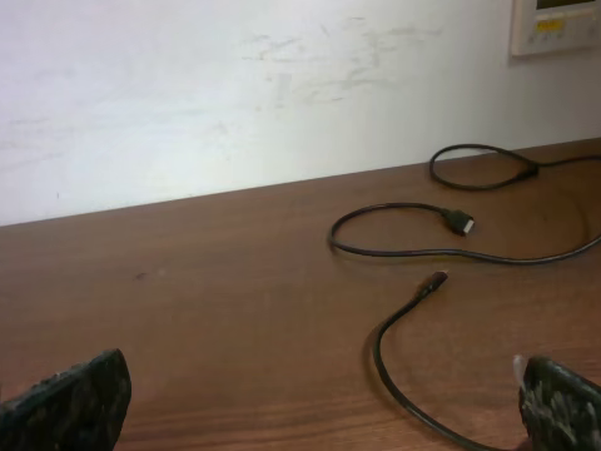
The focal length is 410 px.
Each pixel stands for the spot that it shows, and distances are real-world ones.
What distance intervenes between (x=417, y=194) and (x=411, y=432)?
34.0 centimetres

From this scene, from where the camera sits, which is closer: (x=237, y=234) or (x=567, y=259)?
(x=567, y=259)

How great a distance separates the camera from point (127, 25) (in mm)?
526

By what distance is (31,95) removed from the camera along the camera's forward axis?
0.566 metres

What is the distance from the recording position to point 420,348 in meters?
0.310

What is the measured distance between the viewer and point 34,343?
0.393 m

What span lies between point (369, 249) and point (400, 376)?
6.39 inches

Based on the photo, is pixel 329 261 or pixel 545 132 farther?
pixel 545 132

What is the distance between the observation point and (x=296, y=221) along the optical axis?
1.711 feet

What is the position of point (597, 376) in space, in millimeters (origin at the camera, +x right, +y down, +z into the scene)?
(203, 103, 261)

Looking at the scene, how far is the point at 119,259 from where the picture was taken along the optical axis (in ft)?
1.657

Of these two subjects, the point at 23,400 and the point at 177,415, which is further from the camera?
the point at 177,415

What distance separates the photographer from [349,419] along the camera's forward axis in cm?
26.8

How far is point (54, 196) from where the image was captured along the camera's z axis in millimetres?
637

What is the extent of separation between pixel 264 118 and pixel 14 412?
551 mm

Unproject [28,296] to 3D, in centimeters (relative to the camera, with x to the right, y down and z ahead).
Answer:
(-30.0, 7.8, 46.7)

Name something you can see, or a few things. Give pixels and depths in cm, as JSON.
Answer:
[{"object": "white wall", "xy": [244, 87], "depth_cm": 56.5}]

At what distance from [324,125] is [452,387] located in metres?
0.415
